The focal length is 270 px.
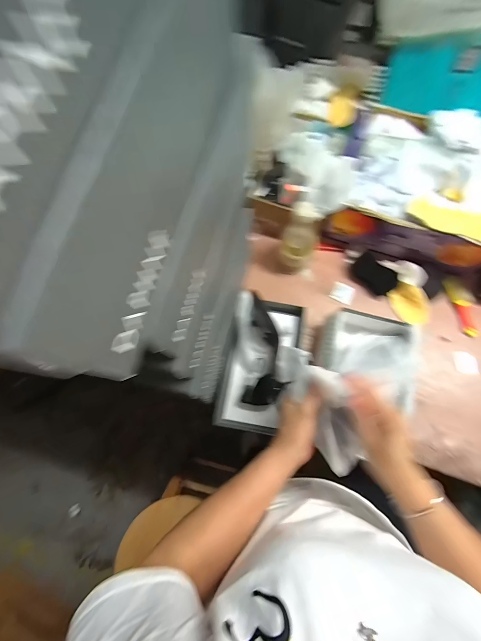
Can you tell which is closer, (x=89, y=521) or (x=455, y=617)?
(x=455, y=617)

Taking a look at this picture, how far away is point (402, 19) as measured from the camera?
53.9 cm

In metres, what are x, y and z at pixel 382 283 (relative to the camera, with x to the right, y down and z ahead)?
(0.358, -0.091, 0.672)

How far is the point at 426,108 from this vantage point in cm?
69.2

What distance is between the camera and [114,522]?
3.690 feet

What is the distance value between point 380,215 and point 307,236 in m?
0.16

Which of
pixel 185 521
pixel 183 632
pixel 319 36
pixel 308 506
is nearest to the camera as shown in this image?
pixel 183 632

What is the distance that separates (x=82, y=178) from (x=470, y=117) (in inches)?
35.62

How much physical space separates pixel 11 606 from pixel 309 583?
1.32m

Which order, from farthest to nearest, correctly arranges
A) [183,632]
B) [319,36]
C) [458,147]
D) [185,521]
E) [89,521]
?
1. [89,521]
2. [319,36]
3. [458,147]
4. [185,521]
5. [183,632]

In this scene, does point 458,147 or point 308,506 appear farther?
point 458,147

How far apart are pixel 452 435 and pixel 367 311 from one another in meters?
0.34

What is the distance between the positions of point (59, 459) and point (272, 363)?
1229mm

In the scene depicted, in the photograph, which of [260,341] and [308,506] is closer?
[308,506]

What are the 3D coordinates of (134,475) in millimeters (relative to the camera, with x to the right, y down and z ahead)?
(-460, 682, 1190)

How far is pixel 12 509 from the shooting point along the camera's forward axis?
43.95 inches

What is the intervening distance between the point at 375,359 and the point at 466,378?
0.42 metres

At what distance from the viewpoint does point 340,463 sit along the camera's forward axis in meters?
0.35

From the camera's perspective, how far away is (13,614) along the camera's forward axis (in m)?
0.90

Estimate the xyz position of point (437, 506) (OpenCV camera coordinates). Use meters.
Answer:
(0.236, 0.222, 0.309)

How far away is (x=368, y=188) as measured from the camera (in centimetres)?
62.0

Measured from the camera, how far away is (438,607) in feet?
0.66

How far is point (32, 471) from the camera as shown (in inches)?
48.18
